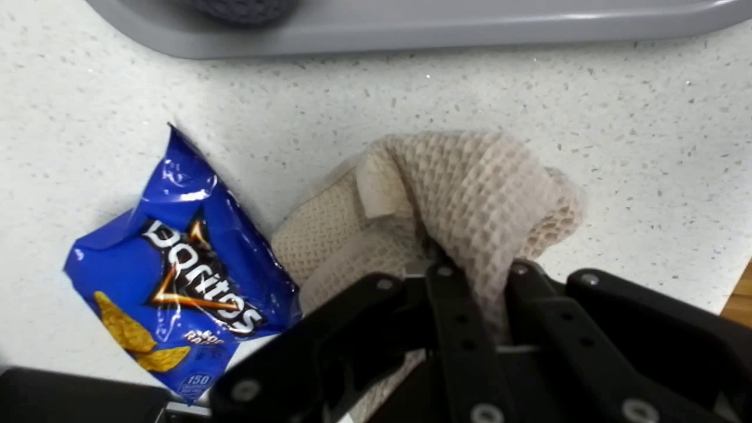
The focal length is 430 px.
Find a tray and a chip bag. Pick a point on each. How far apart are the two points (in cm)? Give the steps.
Tray: at (411, 35), depth ≈ 17.4 cm
Chip bag: at (188, 259), depth ≈ 23.8 cm
Difference in the image plane ≈ 15.5 cm
Depth difference = 23.8 - 17.4 = 6.4 cm
Distance = √(difference in the image plane² + depth difference²) = √(15.5² + 6.4²) = 16.8 cm
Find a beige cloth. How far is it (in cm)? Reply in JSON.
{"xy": [470, 188], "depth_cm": 13.9}
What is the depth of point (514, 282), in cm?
12.1
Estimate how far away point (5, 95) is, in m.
0.24
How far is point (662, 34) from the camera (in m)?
0.16
